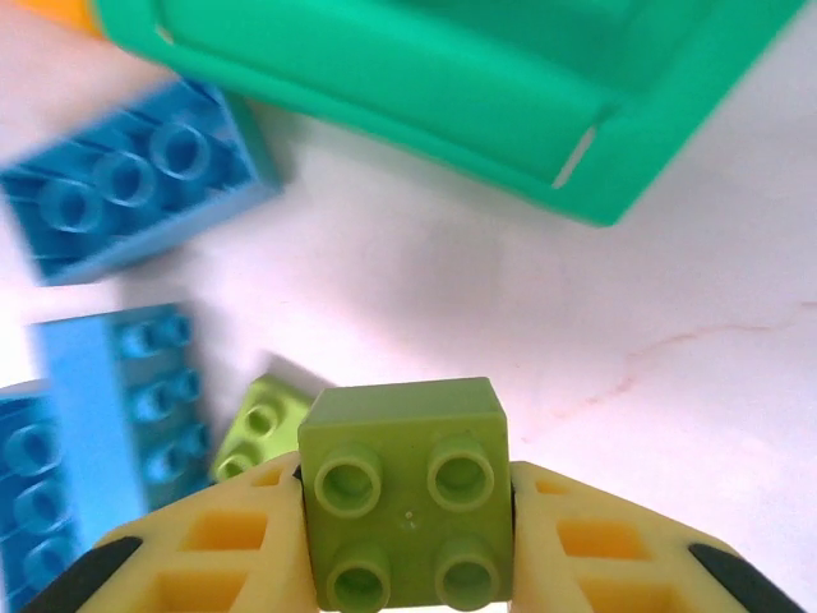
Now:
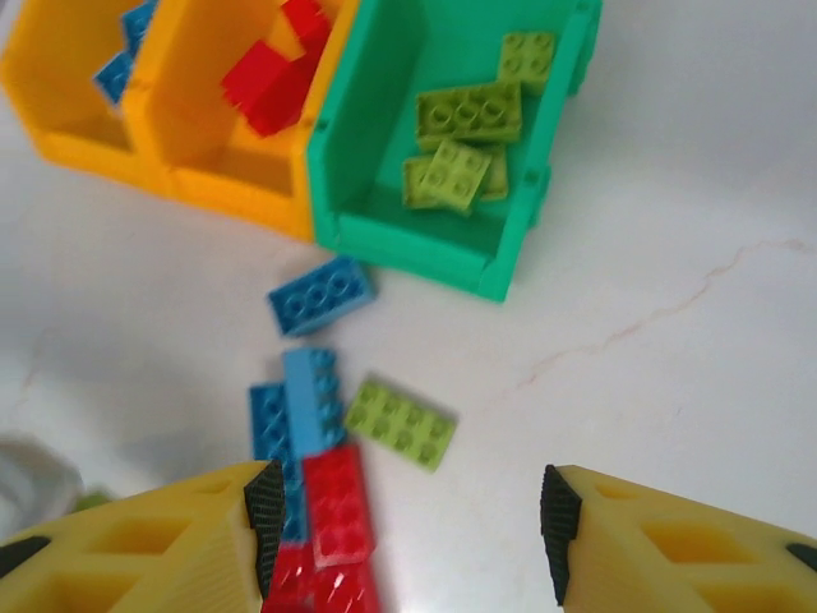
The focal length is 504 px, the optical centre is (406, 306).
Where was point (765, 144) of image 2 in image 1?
out of view
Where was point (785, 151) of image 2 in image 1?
out of view
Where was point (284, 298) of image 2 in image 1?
[44, 185]
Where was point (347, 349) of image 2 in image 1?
[221, 304]
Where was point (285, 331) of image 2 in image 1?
[51, 267]
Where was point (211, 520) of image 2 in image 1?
on the gripper
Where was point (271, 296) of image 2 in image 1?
[6, 180]
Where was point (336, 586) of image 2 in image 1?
out of view
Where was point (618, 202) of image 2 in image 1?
out of view
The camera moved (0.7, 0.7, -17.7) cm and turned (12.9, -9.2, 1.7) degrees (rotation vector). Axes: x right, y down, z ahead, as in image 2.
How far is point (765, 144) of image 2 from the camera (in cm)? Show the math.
Same point in image 1: out of view, so can't triangulate
Depth ≈ 28.4 cm
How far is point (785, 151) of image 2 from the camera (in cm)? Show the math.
Same point in image 1: out of view, so can't triangulate
Depth ≈ 28.1 cm
